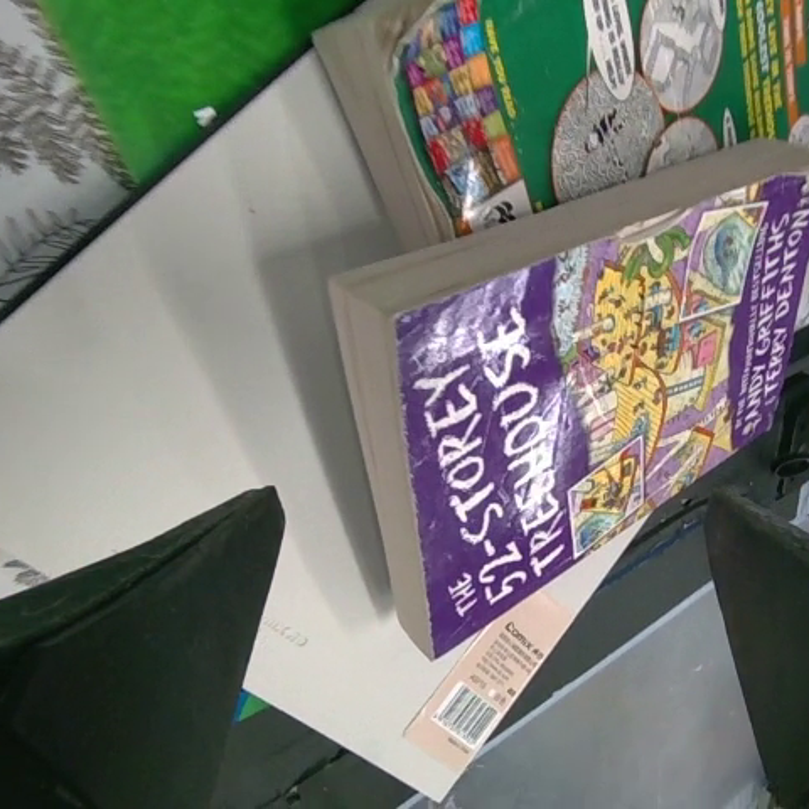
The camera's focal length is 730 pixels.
left or right from the gripper to the book @ (563, 344) = Right
the book @ (563, 344) ahead of fingertips along the tool axis = 7 cm
